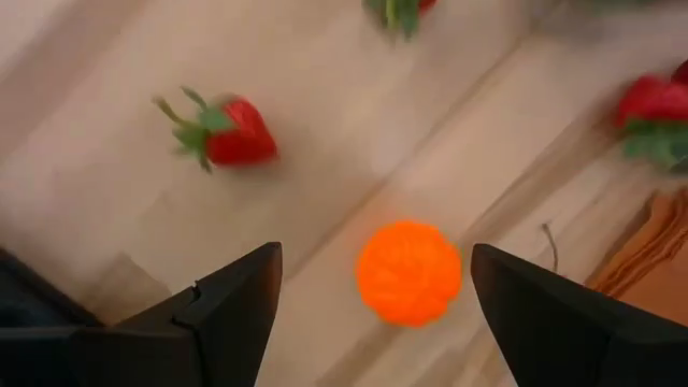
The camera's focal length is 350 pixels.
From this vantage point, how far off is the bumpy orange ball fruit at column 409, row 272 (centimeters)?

That's 15.9 centimeters.

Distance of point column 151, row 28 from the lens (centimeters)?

Its depth is about 16.4 centimeters.

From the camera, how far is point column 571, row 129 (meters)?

Its depth is about 0.197 meters.

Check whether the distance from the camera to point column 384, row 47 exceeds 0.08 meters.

yes

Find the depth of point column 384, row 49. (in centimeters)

Close to 17.9 centimeters.

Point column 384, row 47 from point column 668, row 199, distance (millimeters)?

Best guess: 193 millimeters.

